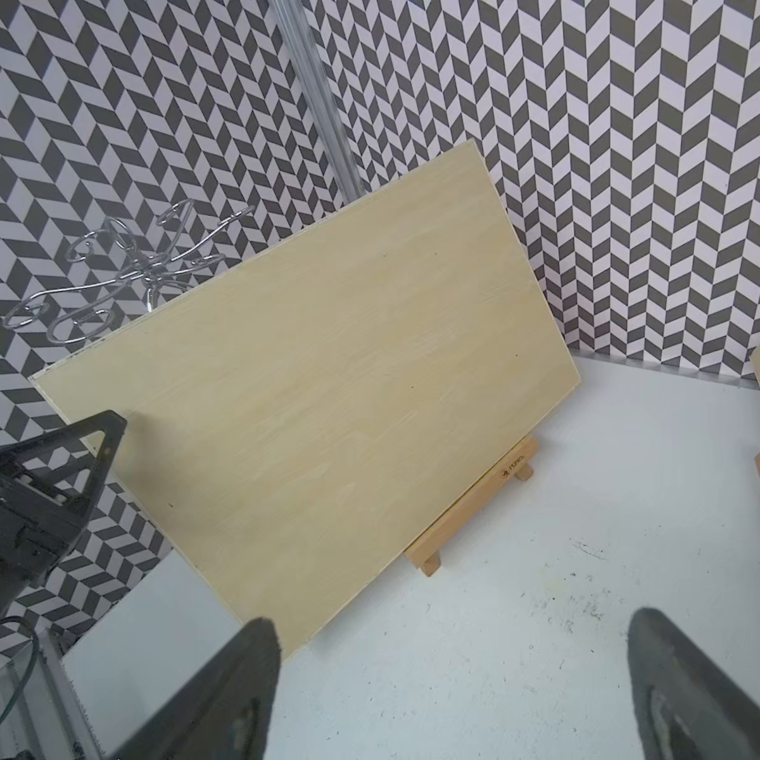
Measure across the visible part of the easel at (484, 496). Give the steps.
True size ~ 18.9 cm
Opposite edges: (415, 565), (537, 444)
Size in pixels = sqrt((537 - 415)**2 + (565 - 444)**2) = 172 px
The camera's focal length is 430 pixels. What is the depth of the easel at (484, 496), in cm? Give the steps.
Distance from the camera = focal length * true size / size in pixels = 430 * 18.9 / 172 = 47.2 cm
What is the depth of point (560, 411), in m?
0.58
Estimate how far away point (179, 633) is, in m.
0.51
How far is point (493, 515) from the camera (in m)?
0.49
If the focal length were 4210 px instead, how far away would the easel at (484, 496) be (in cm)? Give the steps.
Distance from the camera = focal length * true size / size in pixels = 4210 * 18.9 / 172 = 462.6 cm
